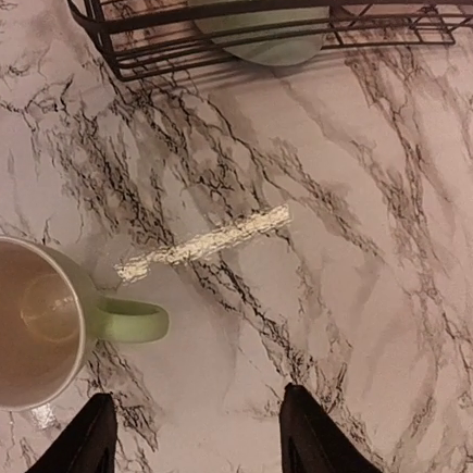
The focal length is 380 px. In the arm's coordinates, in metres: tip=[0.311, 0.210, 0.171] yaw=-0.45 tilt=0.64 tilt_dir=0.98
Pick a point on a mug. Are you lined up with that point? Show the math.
Mug: pixel (16, 314)
Going straight down, the gripper lands at: (169, 333)
Error right in the image ≈ -0.106 m
Error up in the image ≈ 0.010 m
Image right, in the arm's axes = (cos(yaw), sin(yaw)) = (cos(-0.45), sin(-0.45)) = (0.900, -0.435)
Image up, in the arm's axes = (-sin(yaw), cos(yaw)) = (0.435, 0.900)
Move = error right × image right + error up × image up = -0.106 × (0.900, -0.435) + 0.010 × (0.435, 0.900) = (-0.091, 0.055) m
Goal = tip + move = (0.311, 0.210) + (-0.091, 0.055) = (0.220, 0.265) m
Distance to move = √((-0.091)² + 0.055²) = 0.106 m
Lined up (within 0.02 m)? 0.106 ≥ 0.02, so no
